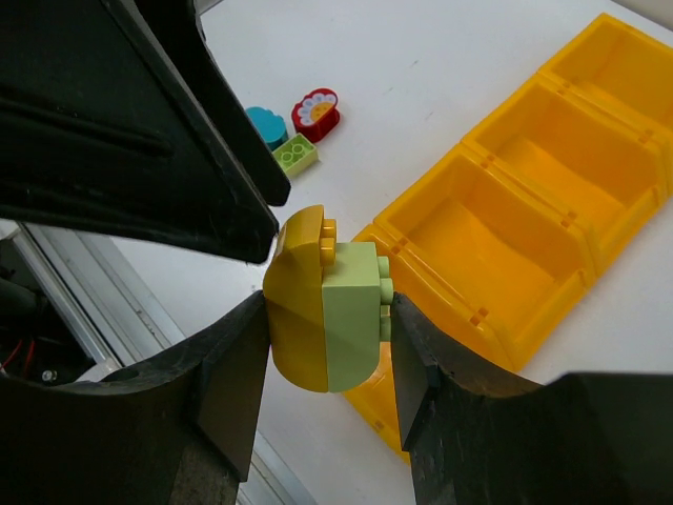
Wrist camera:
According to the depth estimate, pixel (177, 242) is 106 mm from the camera.
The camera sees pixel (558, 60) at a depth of 426 mm.
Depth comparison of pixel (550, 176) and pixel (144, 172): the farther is pixel (550, 176).
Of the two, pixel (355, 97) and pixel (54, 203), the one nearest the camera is pixel (54, 203).
